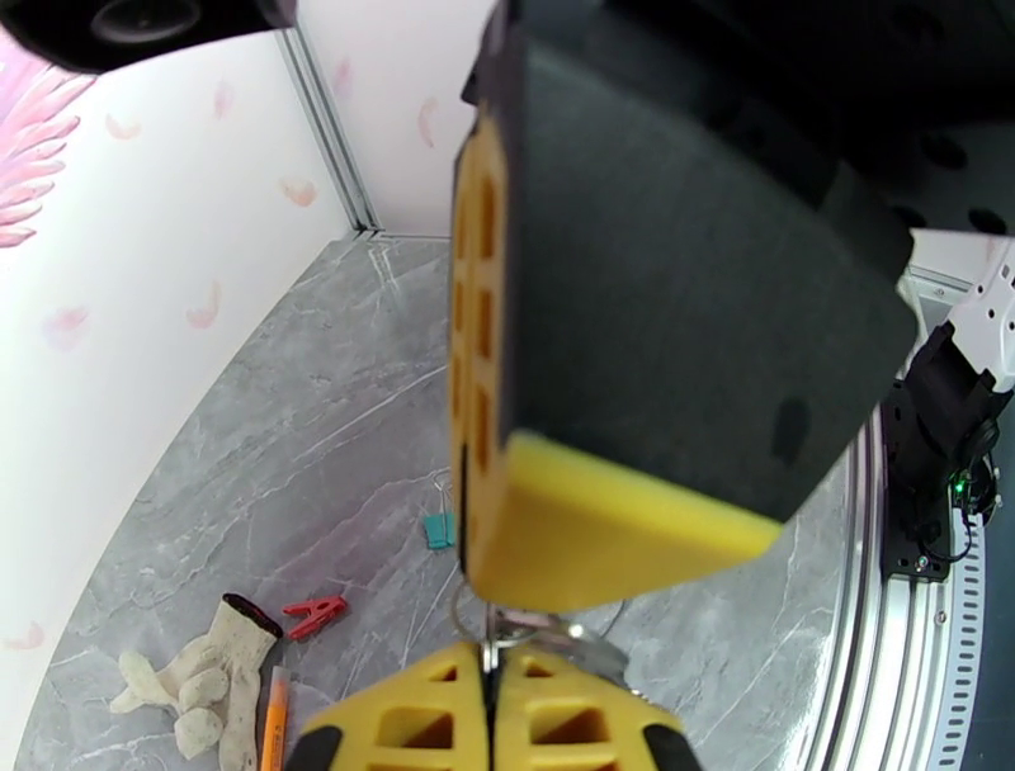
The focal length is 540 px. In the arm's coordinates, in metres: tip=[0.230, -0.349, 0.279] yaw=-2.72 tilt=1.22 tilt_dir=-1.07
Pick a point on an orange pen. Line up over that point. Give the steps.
Orange pen: at (277, 715)
Going straight down, the gripper lands at: (586, 742)
Gap right in the image ~ -0.230 m
Gap up in the image ~ 0.010 m
Image right, in the arm's axes = (cos(yaw), sin(yaw)) = (cos(-2.72), sin(-2.72)) = (-0.912, -0.409)
Image up, in the arm's axes = (-sin(yaw), cos(yaw)) = (0.409, -0.912)
Move = gap right * image right + gap up * image up = -0.230 * (-0.912, -0.409) + 0.010 * (0.409, -0.912) = (0.214, 0.085) m
Target = tip + move = (0.230, -0.349) + (0.214, 0.085) = (0.444, -0.264) m
Distance to move = sqrt(0.214**2 + 0.085**2) = 0.230 m
Lined up before moving (within 0.02 m)? 0.230 >= 0.02, so no
